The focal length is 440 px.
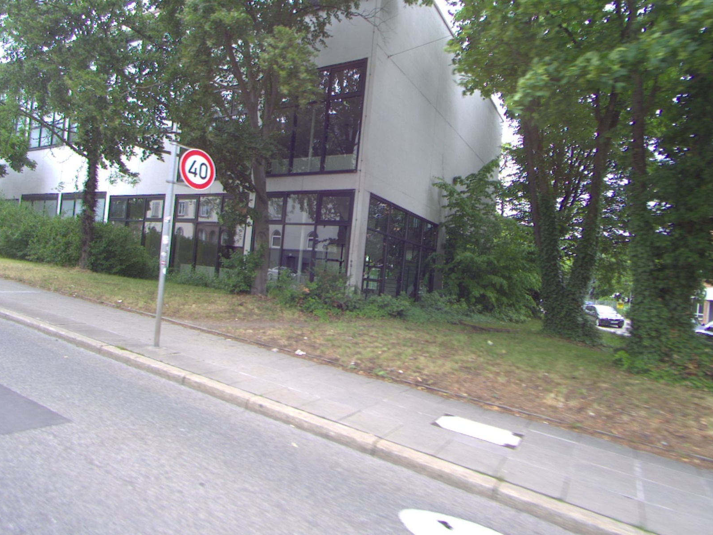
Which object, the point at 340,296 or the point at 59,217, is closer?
the point at 340,296

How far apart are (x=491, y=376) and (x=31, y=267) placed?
1556 centimetres

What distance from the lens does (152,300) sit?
10559mm

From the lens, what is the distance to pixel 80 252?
50.7 ft

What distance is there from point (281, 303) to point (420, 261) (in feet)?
27.7

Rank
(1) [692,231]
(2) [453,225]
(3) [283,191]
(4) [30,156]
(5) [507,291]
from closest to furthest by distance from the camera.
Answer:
(1) [692,231] → (3) [283,191] → (5) [507,291] → (2) [453,225] → (4) [30,156]

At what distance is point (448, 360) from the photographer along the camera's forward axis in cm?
702

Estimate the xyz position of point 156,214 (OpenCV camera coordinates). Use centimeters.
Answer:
(-1055, -269, 2298)

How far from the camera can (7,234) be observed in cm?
1765

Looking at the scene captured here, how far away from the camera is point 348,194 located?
1413 cm

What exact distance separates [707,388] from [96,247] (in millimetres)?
17057

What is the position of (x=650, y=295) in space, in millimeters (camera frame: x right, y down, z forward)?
(5119, 474, 7777)

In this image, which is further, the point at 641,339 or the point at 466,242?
the point at 466,242

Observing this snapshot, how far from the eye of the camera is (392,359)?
22.5ft

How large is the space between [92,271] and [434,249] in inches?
606

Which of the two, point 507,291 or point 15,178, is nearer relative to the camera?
point 507,291

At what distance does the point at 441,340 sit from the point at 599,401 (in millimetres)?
3358

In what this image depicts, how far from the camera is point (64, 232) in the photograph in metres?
16.1

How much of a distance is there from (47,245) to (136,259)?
3.61 metres

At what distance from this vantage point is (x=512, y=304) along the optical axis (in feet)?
61.7

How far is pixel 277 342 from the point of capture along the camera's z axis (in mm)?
7574

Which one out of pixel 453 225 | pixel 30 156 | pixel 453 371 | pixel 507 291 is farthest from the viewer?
pixel 30 156

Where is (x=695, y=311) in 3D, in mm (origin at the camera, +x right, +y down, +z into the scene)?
(5686, 712, 7499)
